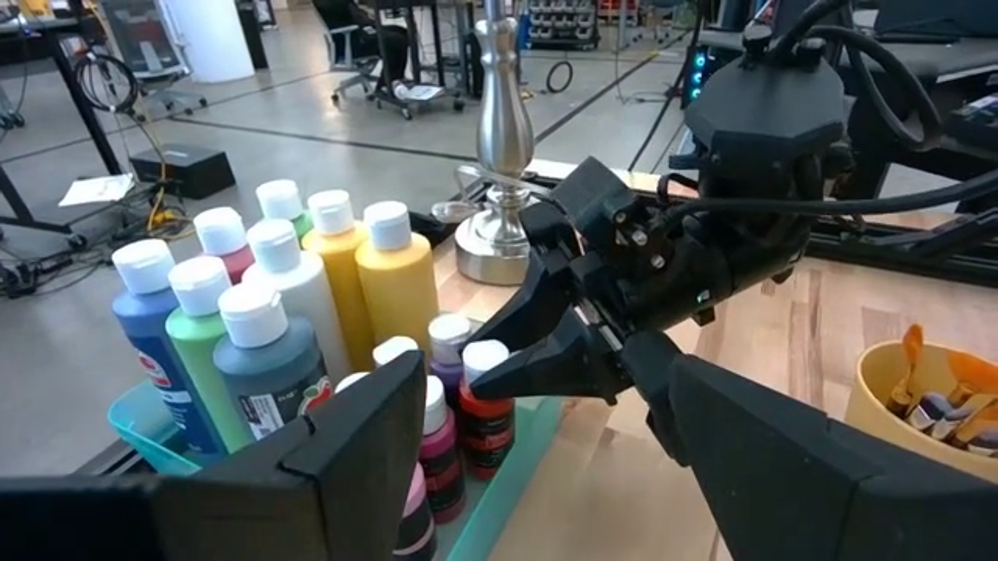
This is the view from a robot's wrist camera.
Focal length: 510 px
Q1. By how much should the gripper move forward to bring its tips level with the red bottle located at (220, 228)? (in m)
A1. 0.213 m

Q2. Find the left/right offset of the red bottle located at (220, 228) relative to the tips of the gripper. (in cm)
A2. left 18.9 cm

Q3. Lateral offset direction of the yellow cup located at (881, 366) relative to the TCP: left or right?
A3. right

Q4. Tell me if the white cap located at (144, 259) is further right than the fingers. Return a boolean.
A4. false

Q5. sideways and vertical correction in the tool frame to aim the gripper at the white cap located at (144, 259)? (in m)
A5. left 0.212 m and down 0.027 m

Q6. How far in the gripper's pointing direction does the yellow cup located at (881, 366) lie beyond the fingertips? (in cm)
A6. 14.7 cm

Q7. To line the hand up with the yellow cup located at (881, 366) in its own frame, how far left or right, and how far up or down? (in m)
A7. right 0.197 m and down 0.081 m

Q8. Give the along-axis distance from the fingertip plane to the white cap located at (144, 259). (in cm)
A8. 17.1 cm

